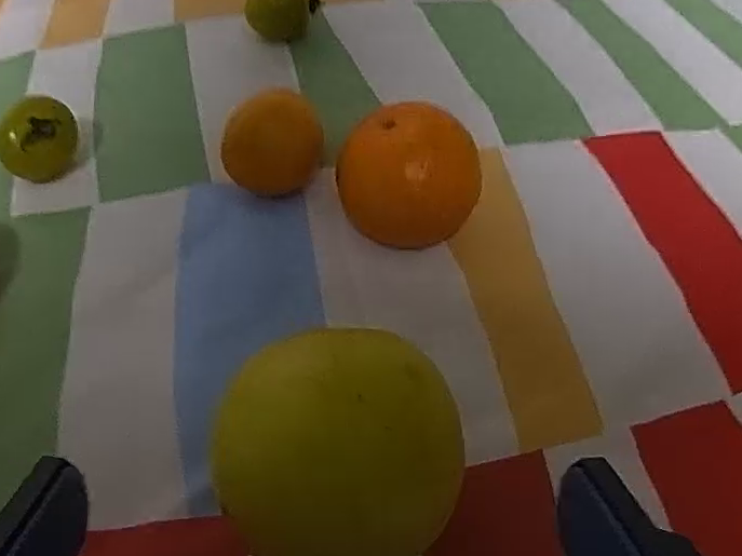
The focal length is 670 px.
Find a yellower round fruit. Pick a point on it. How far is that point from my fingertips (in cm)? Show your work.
Where the fingertips would meet: at (327, 458), depth ~ 12.9 cm
Yellower round fruit: at (339, 430), depth ~ 10.8 cm
Forward = object depth - fingertip depth = 10.8 - 12.9 = -2.1 cm
Right of the fingertips ~ 0.2 cm
Down from the fingertips ~ -1.1 cm
Distance = sqrt(forward**2 + right**2 + down**2) = sqrt((-2.1)**2 + 0.2**2 + (-1.1)**2) = 2.4 cm
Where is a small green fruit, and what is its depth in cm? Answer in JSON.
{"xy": [279, 7], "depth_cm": 26.0}
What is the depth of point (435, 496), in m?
0.112
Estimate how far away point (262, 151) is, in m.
0.195
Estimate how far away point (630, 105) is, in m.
0.244
